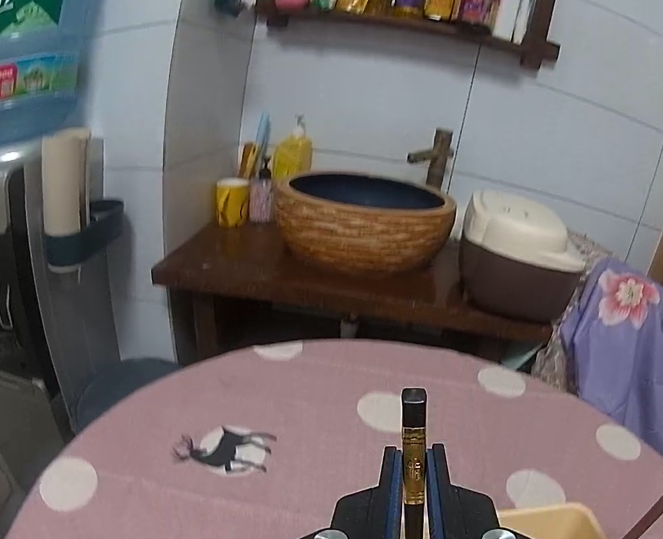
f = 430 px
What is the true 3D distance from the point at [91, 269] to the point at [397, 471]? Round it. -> 92 centimetres
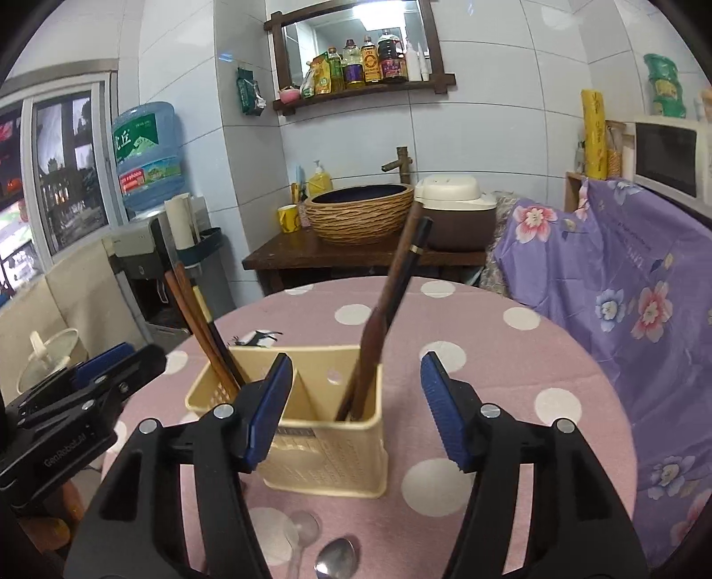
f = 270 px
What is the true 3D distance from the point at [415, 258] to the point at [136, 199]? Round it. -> 98 centimetres
